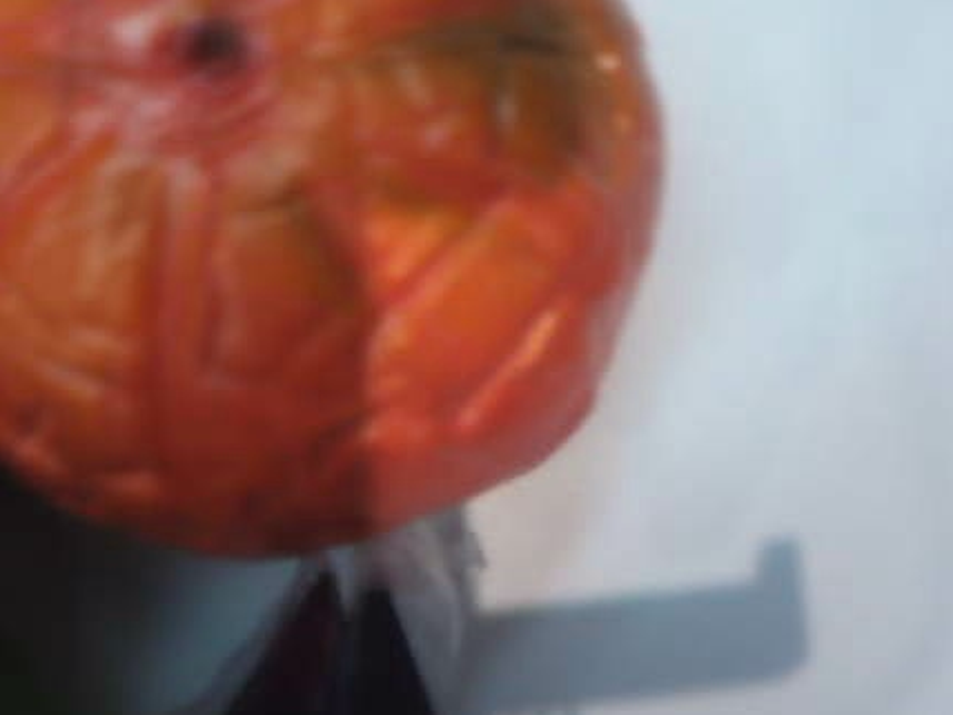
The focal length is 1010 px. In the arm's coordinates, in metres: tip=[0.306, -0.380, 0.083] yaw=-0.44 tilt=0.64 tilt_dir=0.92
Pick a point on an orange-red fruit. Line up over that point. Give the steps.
Orange-red fruit: at (274, 154)
Going straight down, the gripper lands at: (325, 532)
Offset right in the image ~ -0.008 m
Offset up in the image ~ 0.038 m
Image right, in the arm's axes = (cos(yaw), sin(yaw)) = (cos(-0.44), sin(-0.44)) = (0.905, -0.426)
Image up, in the arm's axes = (-sin(yaw), cos(yaw)) = (0.426, 0.905)
Move = offset right * image right + offset up * image up = -0.008 * (0.905, -0.426) + 0.038 * (0.426, 0.905) = (0.009, 0.038) m
Goal = tip + move = (0.306, -0.380) + (0.009, 0.038) = (0.315, -0.342) m
Distance to move = sqrt(0.009**2 + 0.038**2) = 0.039 m
Already lined up (within 0.02 m)? 0.039 >= 0.02, so no
